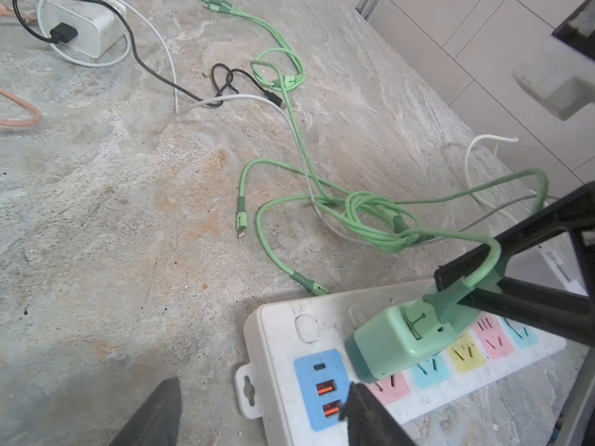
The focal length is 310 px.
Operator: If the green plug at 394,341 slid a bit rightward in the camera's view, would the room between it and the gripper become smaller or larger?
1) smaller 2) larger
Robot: 2)
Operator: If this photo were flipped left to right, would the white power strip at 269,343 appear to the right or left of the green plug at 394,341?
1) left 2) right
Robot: 2)
